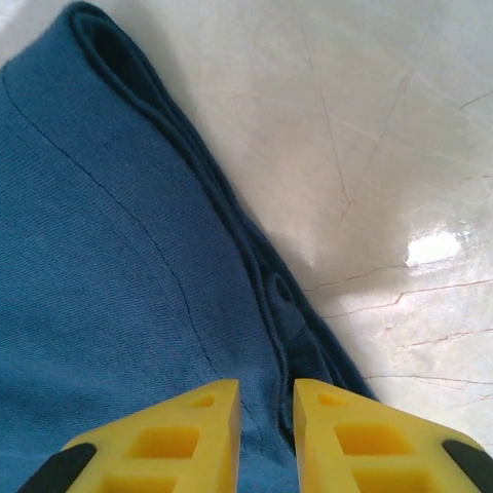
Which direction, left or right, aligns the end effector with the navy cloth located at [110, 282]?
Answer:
left
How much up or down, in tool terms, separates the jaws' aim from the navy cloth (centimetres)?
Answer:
2.0 up
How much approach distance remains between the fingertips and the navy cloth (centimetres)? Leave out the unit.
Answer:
1.8
